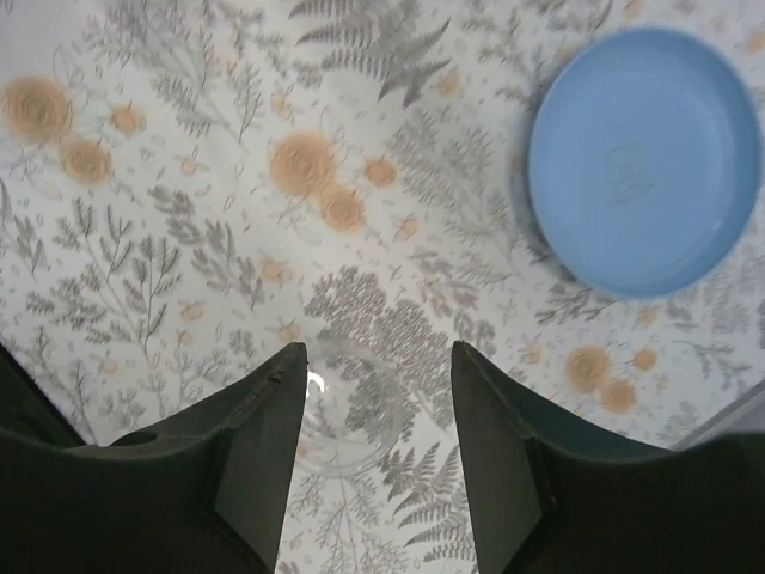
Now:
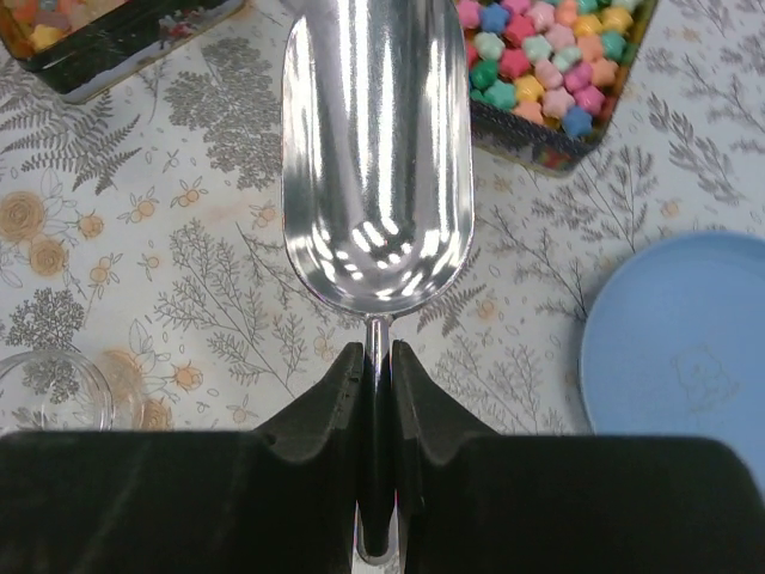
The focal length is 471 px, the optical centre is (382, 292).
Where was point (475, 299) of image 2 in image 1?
[439, 73]
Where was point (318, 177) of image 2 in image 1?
out of view
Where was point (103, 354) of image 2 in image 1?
[20, 83]
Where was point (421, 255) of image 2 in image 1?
out of view
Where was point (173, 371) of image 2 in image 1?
[111, 112]
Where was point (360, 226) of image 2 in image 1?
out of view
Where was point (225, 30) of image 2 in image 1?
out of view
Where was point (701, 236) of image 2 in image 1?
[656, 32]
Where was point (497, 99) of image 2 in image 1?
out of view
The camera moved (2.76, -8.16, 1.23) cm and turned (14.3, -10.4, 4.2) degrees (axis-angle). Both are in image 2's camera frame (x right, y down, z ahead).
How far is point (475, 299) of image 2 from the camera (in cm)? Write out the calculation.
In image 1: (439, 73)
Lens distortion: small
Without the rotation = (439, 73) rotated by (-14.3, 10.4, -4.2) degrees = (509, 192)
Disparity in y = 192 − 299 = -107 px
Pixels from centre = 192 − 292 = -100 px
Depth = (focal length × move down − pixels from centre × move ahead) ÷ disparity = (471 × (-8.16) − (-100) × 1.23) ÷ (-107) = (-3843.36 − (-123)) ÷ (-107) = -3720.36 ÷ (-107) = 34.8 cm
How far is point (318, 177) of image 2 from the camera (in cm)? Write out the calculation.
In image 1: out of view, so can't triangulate
Depth ≈ 14.1 cm
